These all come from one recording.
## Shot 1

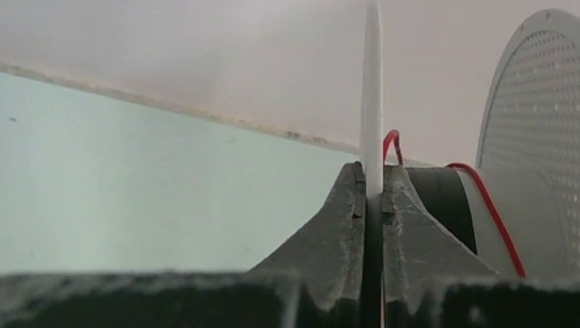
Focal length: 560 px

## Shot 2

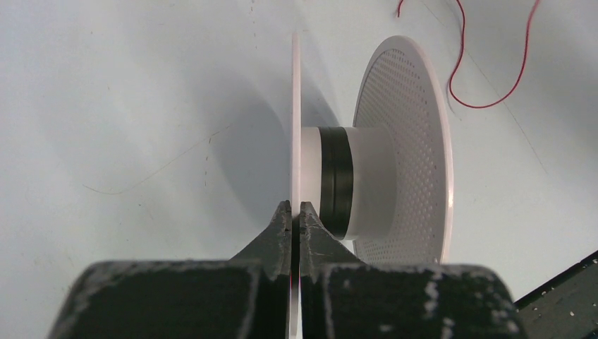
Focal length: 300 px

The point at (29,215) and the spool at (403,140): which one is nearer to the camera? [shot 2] Comparing the point at (29,215) and the spool at (403,140), the smaller distance from the camera belongs to the spool at (403,140).
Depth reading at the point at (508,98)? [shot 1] The camera sees the point at (508,98) at a depth of 201 mm.
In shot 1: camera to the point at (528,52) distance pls Measured from the camera, the point at (528,52) is 182 mm away.
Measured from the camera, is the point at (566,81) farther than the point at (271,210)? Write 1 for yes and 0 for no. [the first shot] 0
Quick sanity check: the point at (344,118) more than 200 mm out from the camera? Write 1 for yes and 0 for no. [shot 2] 1
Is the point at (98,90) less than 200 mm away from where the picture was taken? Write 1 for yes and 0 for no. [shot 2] 0
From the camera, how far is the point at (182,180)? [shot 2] The distance between the lens and the point at (182,180) is 320 mm.
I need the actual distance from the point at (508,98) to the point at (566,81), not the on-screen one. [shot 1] The point at (508,98) and the point at (566,81) sit about 46 mm from each other.
